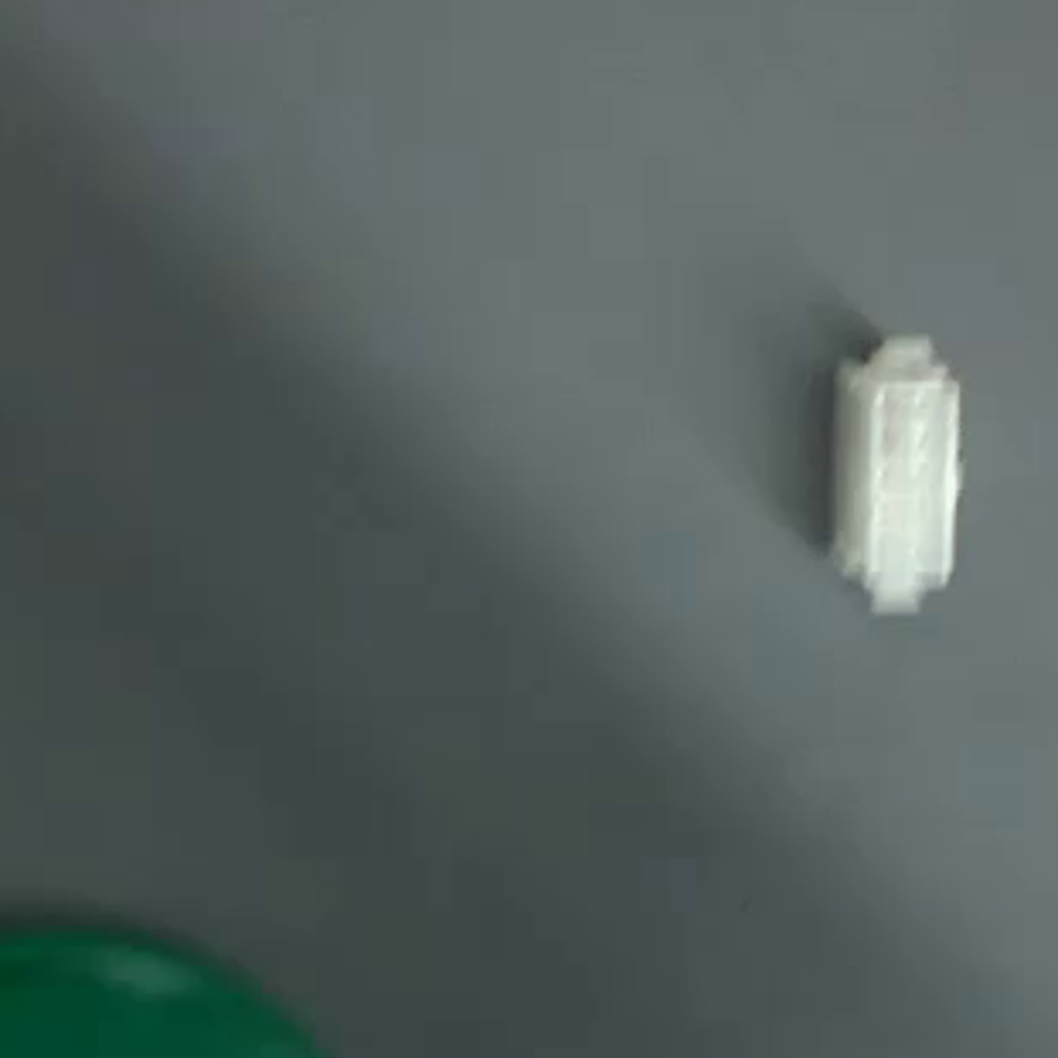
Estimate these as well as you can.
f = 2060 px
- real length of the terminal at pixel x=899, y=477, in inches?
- My estimate is 1.3in.
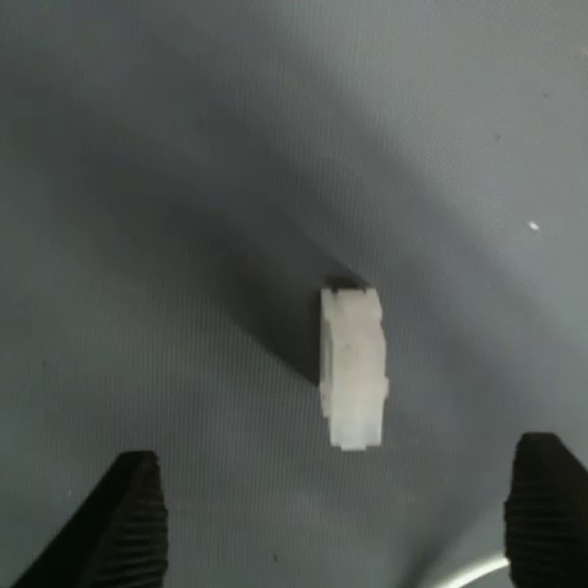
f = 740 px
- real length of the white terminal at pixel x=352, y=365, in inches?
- My estimate is 1.3in.
